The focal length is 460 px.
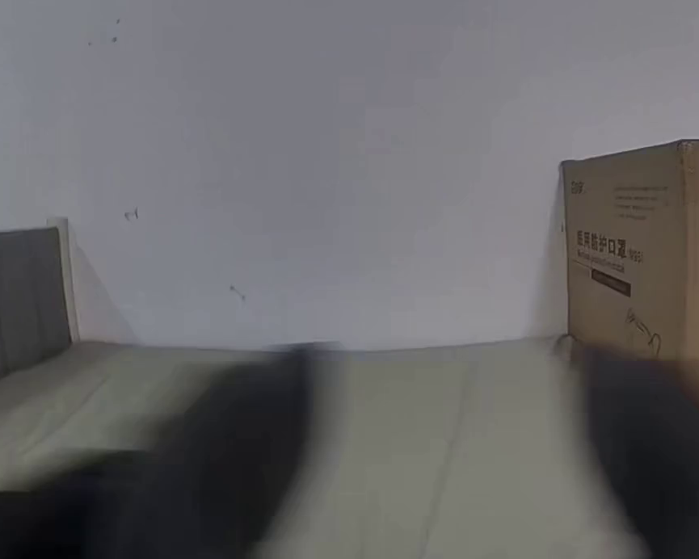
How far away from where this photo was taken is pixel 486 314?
1.261m

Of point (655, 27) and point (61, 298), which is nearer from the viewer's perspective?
point (655, 27)

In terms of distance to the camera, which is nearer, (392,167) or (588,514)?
(588,514)

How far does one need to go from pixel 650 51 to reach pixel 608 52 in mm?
156

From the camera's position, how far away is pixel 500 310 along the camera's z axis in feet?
4.121

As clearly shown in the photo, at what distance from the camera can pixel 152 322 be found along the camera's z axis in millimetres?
1367

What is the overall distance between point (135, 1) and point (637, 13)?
161.1cm

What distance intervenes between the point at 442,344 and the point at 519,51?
86.4cm

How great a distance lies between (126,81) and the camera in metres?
1.249

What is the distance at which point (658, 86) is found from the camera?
1.069 m

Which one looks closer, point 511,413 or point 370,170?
point 511,413

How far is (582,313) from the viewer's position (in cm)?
110.4

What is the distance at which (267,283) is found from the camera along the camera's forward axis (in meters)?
1.305

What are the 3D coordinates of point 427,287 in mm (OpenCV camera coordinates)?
(213, 24, 1262)

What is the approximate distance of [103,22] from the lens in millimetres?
1224

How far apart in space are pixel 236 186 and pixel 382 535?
987 millimetres

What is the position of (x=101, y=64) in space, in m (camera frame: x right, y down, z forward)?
(-0.831, -0.617, 1.249)

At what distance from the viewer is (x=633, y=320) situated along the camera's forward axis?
808 mm

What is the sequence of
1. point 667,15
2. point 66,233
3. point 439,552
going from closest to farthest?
point 439,552 < point 667,15 < point 66,233

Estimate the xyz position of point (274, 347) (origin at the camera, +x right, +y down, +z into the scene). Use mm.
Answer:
(-218, 201, 1336)

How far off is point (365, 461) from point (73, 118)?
132.4 cm

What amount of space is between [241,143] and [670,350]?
115.1 centimetres

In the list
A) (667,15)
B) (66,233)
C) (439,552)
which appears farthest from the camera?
(66,233)
